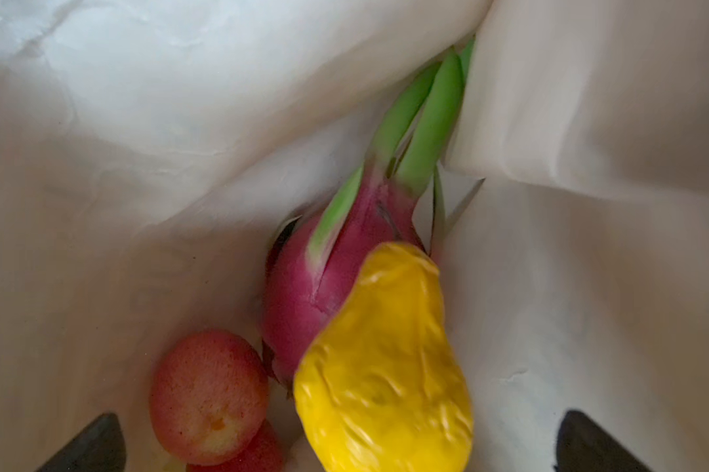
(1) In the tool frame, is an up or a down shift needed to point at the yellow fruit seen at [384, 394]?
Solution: down
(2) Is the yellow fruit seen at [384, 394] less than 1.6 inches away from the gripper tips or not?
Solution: no
